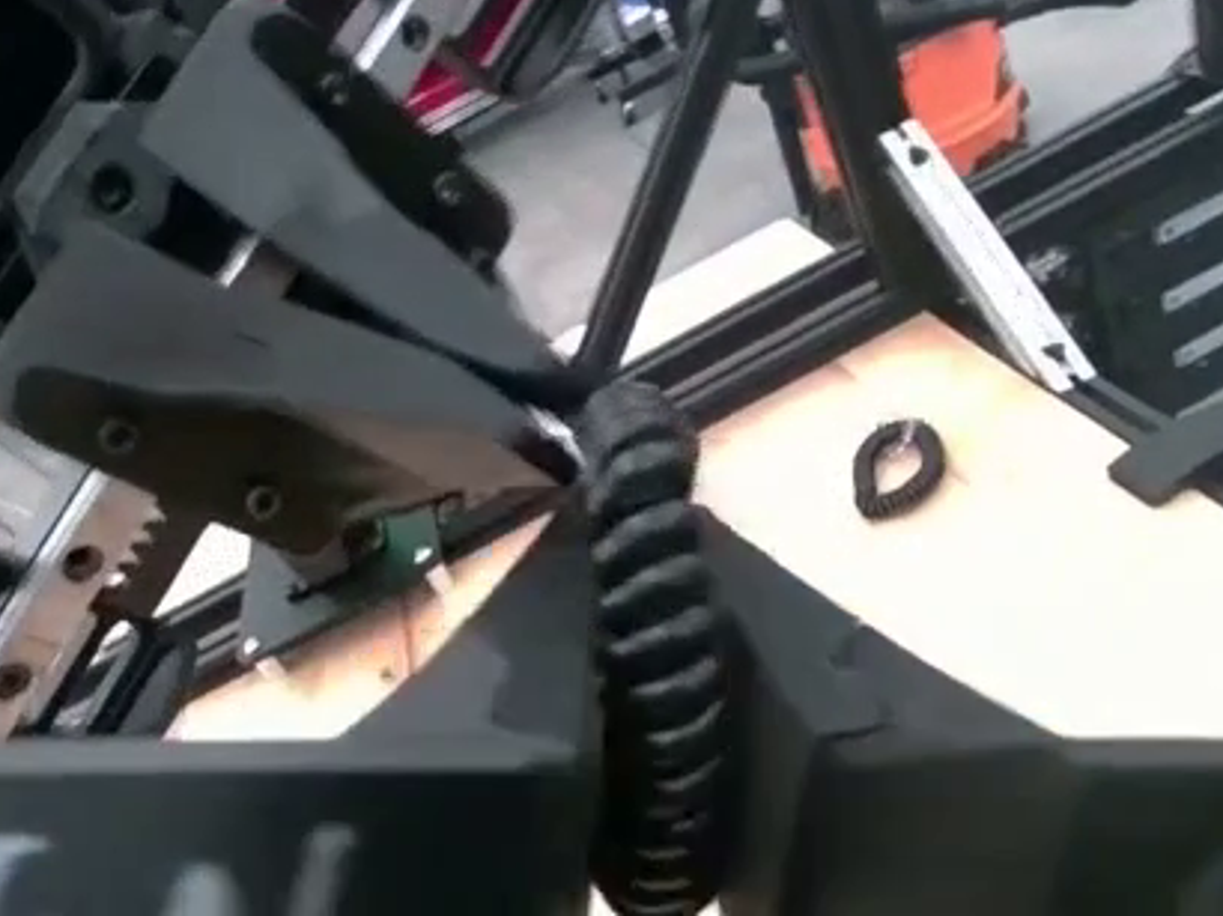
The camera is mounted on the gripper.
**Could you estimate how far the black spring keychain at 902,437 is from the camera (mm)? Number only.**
455

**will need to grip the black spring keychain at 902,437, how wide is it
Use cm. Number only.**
3.9

